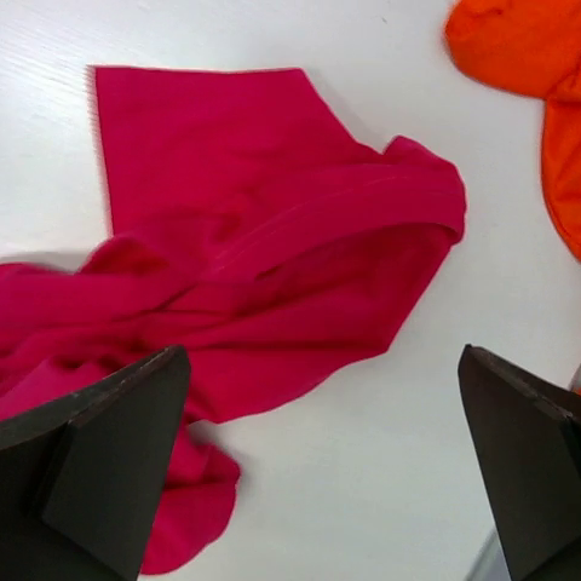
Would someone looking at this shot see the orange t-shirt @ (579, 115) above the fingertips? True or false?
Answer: true
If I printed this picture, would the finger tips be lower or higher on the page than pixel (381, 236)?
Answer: lower
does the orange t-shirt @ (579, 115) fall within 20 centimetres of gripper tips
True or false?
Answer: false
